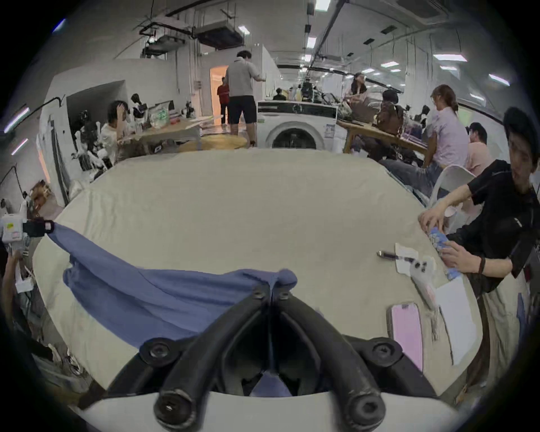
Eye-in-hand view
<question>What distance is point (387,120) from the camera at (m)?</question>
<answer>approx. 0.862 m</answer>
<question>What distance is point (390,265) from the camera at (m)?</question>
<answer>approx. 0.284 m</answer>
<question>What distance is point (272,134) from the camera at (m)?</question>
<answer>approx. 1.127 m</answer>
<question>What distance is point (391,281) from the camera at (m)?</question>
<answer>approx. 0.254 m</answer>
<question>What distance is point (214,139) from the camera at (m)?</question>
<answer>approx. 1.693 m</answer>
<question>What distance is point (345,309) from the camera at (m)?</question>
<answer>approx. 0.226 m</answer>
